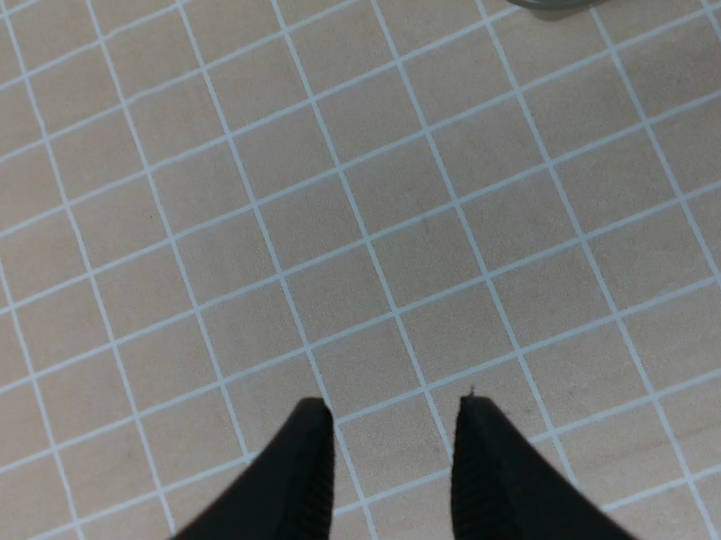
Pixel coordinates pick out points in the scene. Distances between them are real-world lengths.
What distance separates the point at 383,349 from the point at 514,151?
116 millimetres

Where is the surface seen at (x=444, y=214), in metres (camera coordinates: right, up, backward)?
(0.041, 0.027, -0.332)

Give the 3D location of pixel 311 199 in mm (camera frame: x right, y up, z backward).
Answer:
(-25, 36, -344)

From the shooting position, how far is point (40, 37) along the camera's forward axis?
381mm

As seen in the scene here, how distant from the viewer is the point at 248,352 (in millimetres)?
342

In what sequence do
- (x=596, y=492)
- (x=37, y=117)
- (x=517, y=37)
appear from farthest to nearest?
1. (x=37, y=117)
2. (x=517, y=37)
3. (x=596, y=492)

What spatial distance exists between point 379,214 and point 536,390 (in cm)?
11.4

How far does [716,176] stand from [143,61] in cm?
29.4

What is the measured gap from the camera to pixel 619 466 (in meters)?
0.30

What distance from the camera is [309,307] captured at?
0.34 m

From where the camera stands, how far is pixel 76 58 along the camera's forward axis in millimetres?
376

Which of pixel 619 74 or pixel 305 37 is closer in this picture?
pixel 619 74

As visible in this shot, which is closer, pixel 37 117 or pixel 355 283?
pixel 355 283

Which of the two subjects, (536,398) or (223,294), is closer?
(536,398)

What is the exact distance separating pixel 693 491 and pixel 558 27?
22.6 cm

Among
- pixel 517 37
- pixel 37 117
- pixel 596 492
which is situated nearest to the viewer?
pixel 596 492

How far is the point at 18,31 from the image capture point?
384 millimetres

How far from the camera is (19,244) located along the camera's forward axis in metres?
0.37

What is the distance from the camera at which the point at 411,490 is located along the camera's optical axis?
0.32 meters

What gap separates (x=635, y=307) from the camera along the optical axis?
1.021ft

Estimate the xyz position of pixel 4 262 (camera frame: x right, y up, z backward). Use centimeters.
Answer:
(-19.1, 0.4, -37.2)

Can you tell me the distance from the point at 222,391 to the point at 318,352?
0.173 feet
